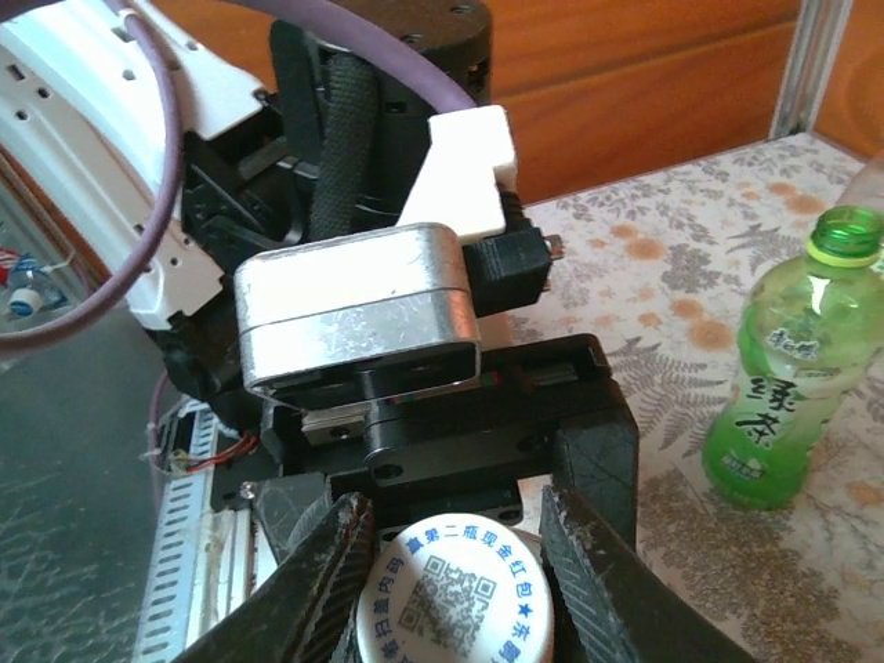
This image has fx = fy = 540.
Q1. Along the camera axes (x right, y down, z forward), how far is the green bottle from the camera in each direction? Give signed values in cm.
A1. (18.1, -0.6, 26.2)

